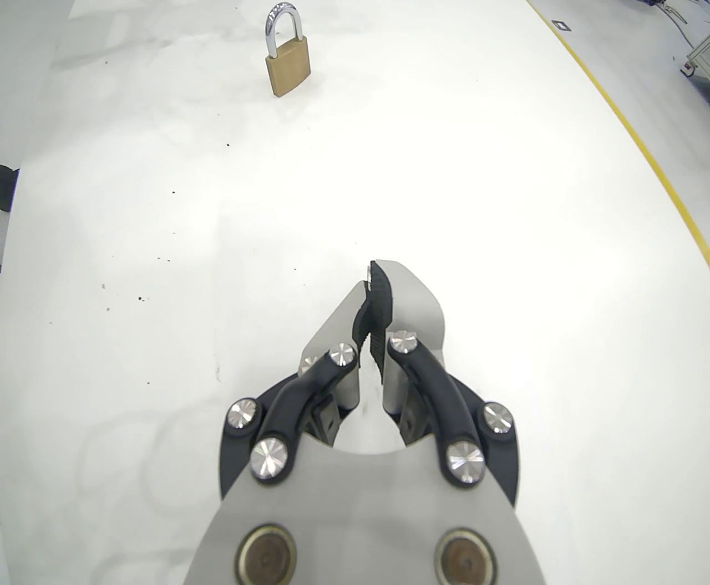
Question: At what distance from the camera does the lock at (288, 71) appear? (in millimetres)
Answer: 227

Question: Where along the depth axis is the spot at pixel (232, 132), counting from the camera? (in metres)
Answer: 0.220

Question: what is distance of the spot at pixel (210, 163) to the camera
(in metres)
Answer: 0.208

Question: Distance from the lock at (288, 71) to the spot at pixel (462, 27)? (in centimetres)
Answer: 23.6

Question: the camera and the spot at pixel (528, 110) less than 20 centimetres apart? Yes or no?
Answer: no

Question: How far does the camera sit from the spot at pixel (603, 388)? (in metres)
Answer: 0.175

